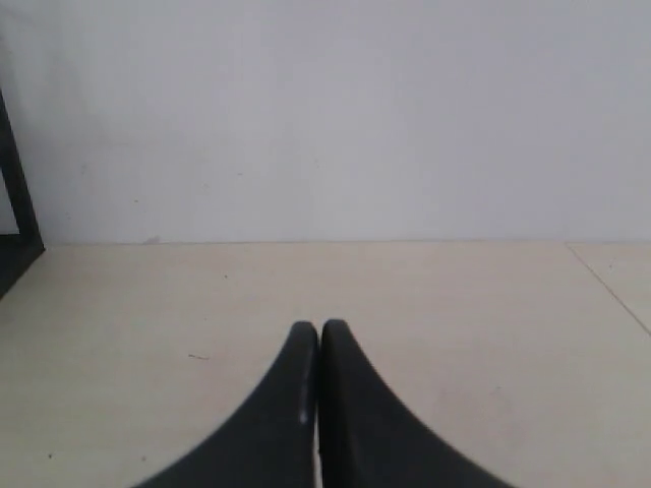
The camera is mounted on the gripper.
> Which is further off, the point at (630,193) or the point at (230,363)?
point at (630,193)
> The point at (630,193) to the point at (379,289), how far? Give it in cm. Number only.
37.5
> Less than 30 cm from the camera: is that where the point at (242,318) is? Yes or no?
No.
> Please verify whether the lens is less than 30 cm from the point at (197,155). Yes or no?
No.
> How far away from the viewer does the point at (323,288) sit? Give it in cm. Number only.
61.8
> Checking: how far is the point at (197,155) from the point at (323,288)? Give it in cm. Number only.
24.1
